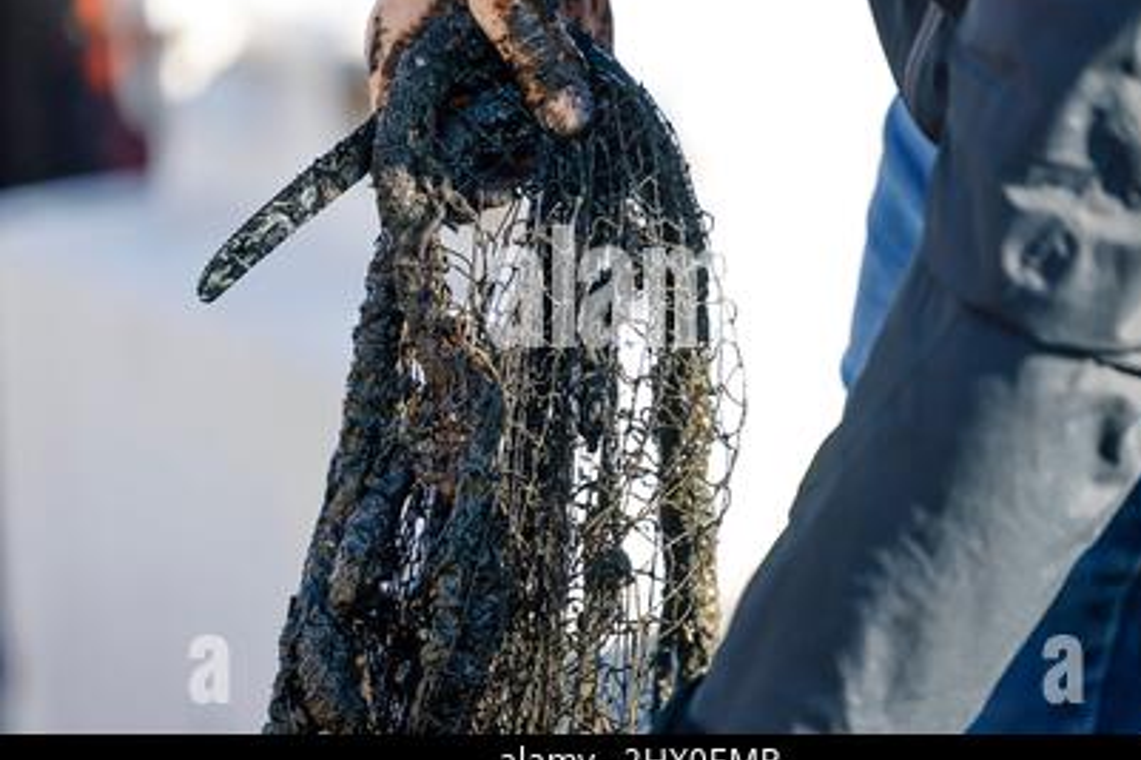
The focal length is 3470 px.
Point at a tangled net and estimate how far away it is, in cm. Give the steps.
Position in the image: (510, 417)
Endpoints: (465, 12), (499, 730)
Apparent span = √((499 - 465)² + (730 - 12)²) = 719 px
True span ≈ 35.0 cm
Distance = focal length · true span / apparent span = 3470 · 35.0 / 719 = 168.9 cm
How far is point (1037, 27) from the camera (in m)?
1.342
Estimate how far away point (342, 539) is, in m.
1.673
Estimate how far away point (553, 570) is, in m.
1.680
